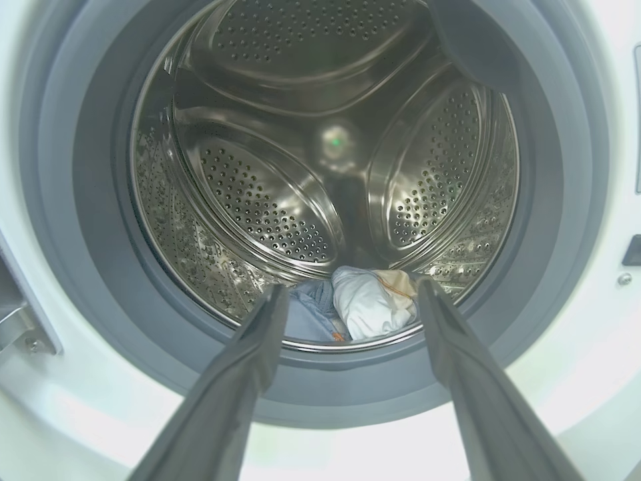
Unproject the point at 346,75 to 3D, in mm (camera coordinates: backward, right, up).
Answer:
(-393, 33, 202)

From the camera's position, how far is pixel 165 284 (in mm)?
262

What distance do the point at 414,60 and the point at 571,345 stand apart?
0.345 m

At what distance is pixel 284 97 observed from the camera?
0.422m

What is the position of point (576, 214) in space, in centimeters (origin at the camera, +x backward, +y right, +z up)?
(-16.3, 14.2, 1.4)

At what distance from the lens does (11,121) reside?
161mm

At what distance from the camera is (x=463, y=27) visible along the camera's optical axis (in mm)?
145

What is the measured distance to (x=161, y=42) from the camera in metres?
0.168

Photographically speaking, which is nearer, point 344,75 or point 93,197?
point 93,197

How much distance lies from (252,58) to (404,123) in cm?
20.7

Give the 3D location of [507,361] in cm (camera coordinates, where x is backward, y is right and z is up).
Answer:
(-22.0, 13.4, -8.8)

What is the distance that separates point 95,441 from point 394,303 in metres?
0.277

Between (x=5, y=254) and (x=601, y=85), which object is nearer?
(x=601, y=85)

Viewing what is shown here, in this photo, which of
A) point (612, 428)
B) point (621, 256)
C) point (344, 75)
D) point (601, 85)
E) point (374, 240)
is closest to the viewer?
point (601, 85)

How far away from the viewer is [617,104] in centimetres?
13.7

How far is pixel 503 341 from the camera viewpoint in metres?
0.211

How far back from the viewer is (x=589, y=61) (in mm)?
128

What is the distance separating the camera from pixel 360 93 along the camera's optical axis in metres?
0.407

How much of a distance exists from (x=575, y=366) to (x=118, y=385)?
32.9 centimetres

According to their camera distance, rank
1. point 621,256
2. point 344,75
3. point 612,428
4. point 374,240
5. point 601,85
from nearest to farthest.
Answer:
point 601,85 < point 621,256 < point 612,428 < point 344,75 < point 374,240

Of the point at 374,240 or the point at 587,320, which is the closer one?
the point at 587,320

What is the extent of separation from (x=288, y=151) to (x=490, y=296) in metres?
0.341

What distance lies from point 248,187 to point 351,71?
0.215 m
